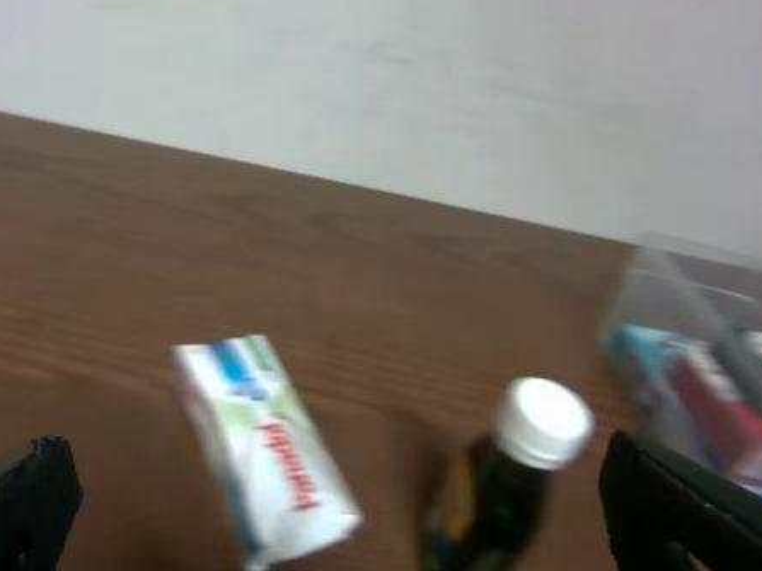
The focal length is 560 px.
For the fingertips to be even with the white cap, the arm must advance 9.3 cm.
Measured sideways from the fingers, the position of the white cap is 8.3 cm to the right.
